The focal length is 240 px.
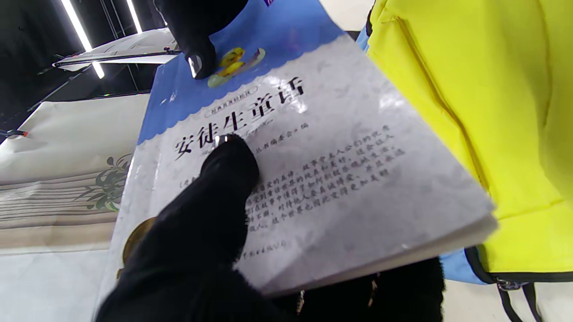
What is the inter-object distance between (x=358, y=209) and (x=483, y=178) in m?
0.205

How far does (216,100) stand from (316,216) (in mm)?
102

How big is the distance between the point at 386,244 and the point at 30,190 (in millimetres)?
1026

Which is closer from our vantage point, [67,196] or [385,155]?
[385,155]

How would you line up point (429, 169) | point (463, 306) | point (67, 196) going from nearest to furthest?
point (429, 169)
point (463, 306)
point (67, 196)

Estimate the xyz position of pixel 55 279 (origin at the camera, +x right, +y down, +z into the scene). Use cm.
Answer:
(-47.4, 24.6, 52.0)

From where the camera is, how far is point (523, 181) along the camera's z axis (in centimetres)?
18.4

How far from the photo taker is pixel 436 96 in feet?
0.782

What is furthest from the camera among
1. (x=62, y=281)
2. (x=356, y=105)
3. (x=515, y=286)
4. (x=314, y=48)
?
(x=62, y=281)

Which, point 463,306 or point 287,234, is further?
point 463,306

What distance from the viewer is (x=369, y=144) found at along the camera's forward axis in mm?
90

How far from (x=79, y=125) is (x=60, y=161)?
0.212m

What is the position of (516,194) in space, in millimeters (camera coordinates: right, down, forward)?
(192, 23, 191)

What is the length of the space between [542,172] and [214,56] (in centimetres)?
24.8

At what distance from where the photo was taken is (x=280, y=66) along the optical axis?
0.140 metres

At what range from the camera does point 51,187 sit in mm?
742

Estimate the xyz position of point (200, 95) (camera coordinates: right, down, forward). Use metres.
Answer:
(-0.050, -0.047, 0.163)

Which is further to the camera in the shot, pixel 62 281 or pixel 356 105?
pixel 62 281

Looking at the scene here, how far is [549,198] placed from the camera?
0.169 meters

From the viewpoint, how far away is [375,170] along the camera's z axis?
8.5 cm

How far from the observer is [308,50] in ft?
0.448

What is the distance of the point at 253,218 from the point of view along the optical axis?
9.7 centimetres

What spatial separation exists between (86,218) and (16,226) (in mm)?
183
